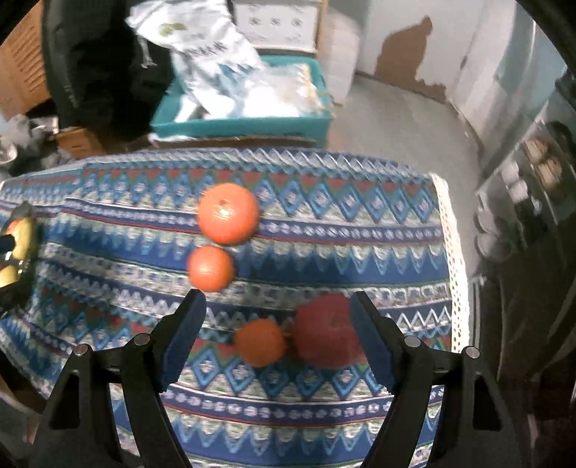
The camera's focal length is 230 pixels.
[request] camera to the point at [458, 327] distance pls
No need to be exact. Don't use digits.
[reply] Two hundred one millimetres.
[request] Given the point at [354, 46] and the point at [108, 279], return the one closer to the camera.
[reply] The point at [108, 279].
[request] please estimate depth for the point at [369, 221]
No need to be exact. Don't use digits.
[reply] Two hundred seventy-six millimetres.
[request] Let me know the depth of the point at [224, 224]. No need to be exact. Don't use digits.
[reply] Two hundred twenty-one millimetres.
[request] Depth reading at the point at [302, 283]? No need to be exact. Don't use digits.
[reply] Two hundred forty-seven millimetres.
[request] How far is the point at [302, 283] from the point at [224, 224]? No need to be exact. Don't use digits.
[reply] One hundred four millimetres.
